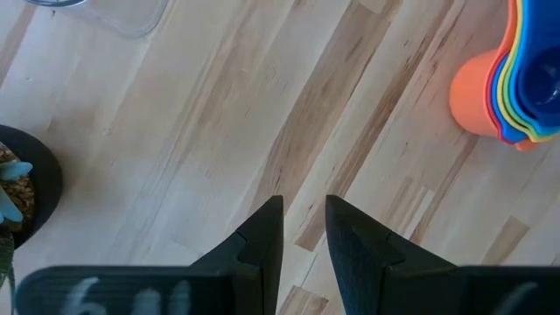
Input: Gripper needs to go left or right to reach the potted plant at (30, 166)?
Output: Left
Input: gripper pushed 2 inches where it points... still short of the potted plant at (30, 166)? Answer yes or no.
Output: Yes
